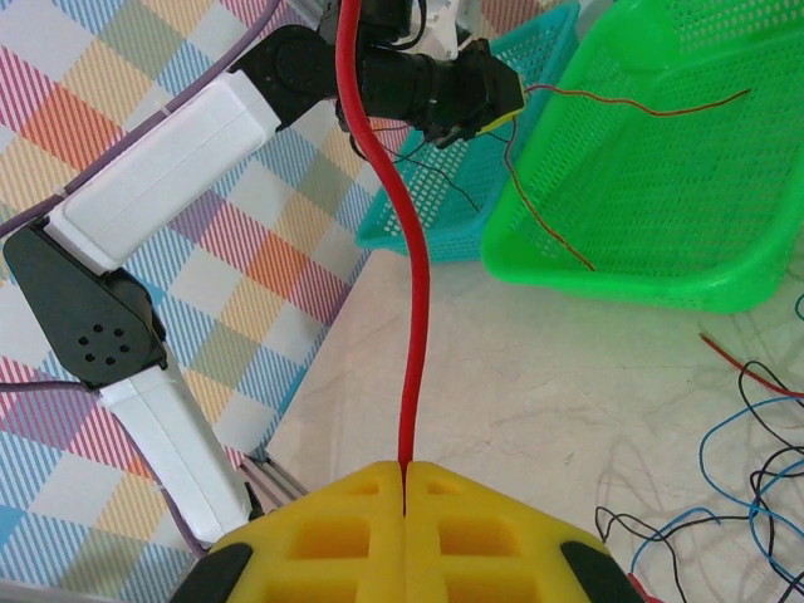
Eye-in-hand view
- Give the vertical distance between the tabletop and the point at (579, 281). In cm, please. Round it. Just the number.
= 10
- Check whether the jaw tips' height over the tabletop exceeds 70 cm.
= no
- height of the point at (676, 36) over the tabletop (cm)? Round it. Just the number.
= 4
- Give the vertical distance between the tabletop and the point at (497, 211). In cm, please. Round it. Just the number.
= 10
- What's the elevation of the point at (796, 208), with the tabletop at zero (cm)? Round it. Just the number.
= 10
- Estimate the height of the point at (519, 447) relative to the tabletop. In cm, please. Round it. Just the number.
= 0
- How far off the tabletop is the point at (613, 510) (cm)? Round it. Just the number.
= 0
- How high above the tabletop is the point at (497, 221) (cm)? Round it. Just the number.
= 10
